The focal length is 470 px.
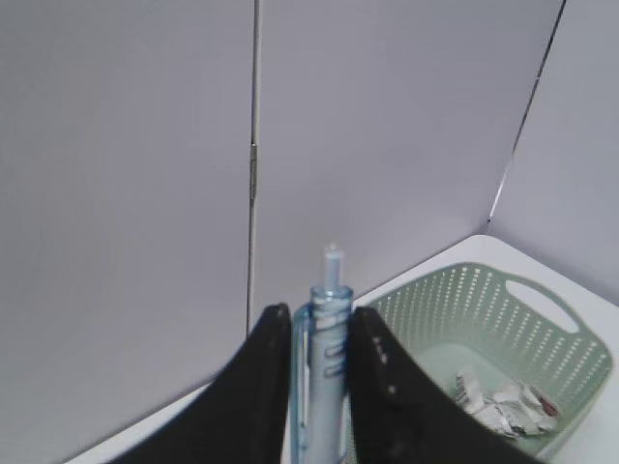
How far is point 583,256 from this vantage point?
1.900ft

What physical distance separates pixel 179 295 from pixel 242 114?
141 mm

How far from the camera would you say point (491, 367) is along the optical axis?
45.5 cm

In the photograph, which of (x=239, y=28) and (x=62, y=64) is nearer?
(x=62, y=64)

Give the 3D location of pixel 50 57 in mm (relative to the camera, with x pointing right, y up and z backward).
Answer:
(-126, 76, -233)

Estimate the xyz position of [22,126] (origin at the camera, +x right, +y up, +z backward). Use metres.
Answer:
(-0.142, 0.044, -0.238)

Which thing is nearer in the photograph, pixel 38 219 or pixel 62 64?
pixel 62 64

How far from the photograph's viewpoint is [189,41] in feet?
0.895

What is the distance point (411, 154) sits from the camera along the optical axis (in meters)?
0.466

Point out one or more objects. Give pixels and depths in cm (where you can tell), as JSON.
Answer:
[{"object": "basket", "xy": [483, 357], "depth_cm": 46.4}, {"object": "clear blue pen", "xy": [323, 367]}]

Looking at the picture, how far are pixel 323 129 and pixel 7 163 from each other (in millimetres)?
213

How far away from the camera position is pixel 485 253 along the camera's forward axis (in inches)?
24.81

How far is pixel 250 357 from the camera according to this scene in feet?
0.299

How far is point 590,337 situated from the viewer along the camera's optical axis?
37.9 cm

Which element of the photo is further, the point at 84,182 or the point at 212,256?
the point at 212,256

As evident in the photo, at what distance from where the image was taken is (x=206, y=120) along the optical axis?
0.302 metres

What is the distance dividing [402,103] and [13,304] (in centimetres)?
32.7

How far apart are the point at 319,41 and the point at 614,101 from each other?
0.364m
